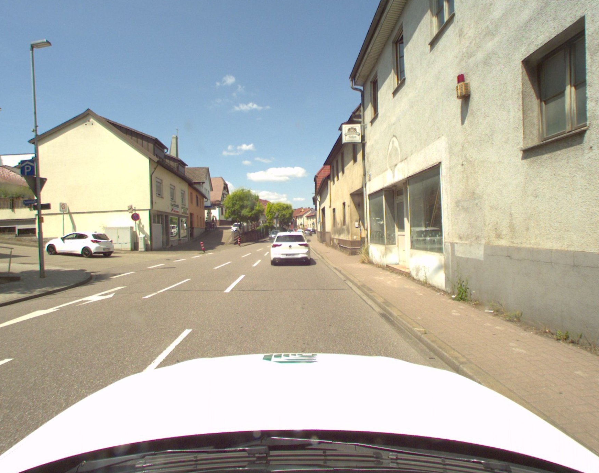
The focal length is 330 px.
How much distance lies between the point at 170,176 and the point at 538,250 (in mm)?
30587

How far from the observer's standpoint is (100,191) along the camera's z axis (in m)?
24.5

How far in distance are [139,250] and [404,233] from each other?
2074 centimetres

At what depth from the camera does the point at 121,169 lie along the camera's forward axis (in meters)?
24.5

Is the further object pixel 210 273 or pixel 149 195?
pixel 149 195

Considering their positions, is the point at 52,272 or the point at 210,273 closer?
the point at 210,273

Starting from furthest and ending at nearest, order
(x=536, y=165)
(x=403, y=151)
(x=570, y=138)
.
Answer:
(x=403, y=151) > (x=536, y=165) > (x=570, y=138)

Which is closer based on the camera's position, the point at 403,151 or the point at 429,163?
the point at 429,163

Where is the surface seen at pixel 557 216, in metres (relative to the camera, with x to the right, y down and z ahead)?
(3.01, -0.24, 4.04)

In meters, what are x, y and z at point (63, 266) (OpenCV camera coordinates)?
(-10.96, 1.39, 14.98)

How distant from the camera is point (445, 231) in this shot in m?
6.82

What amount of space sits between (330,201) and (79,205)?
19017 millimetres

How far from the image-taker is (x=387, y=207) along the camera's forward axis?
13.0m

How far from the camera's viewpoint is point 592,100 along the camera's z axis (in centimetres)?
353

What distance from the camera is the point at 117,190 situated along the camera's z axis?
966 inches

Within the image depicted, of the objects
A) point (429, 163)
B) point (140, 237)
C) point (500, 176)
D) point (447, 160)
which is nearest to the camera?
point (500, 176)

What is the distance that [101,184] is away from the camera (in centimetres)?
2455

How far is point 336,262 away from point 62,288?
9996mm

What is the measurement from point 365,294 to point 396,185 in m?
4.18

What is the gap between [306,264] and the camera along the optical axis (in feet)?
46.9

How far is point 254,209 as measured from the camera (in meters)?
44.3

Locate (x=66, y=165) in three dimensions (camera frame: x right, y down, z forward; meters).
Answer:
(-17.77, -5.34, 24.50)

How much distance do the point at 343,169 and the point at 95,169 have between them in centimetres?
1890
